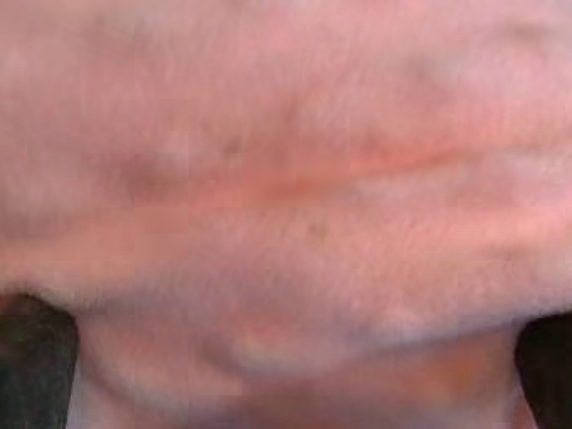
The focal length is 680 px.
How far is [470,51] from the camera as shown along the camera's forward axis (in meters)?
0.103

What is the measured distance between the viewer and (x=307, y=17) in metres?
0.100

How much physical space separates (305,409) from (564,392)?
3.5 cm

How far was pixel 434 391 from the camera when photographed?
96 mm

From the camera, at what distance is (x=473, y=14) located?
0.361 feet

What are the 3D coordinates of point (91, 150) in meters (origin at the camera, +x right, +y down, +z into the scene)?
(-0.026, -0.009, 0.091)

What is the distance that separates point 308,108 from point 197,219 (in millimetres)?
21

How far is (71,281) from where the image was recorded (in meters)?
0.092

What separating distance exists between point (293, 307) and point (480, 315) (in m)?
0.025

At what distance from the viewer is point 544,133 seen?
0.097 meters

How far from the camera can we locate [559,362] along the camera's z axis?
88 millimetres

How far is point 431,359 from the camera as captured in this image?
0.093 metres

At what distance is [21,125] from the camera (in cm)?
9.1

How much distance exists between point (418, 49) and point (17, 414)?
0.074 m

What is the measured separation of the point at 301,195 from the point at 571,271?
0.120 feet

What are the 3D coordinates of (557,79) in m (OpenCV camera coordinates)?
(0.039, -0.019, 0.103)

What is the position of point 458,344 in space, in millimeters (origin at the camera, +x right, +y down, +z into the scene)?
(24, 18, 94)

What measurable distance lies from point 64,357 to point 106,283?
0.46 inches
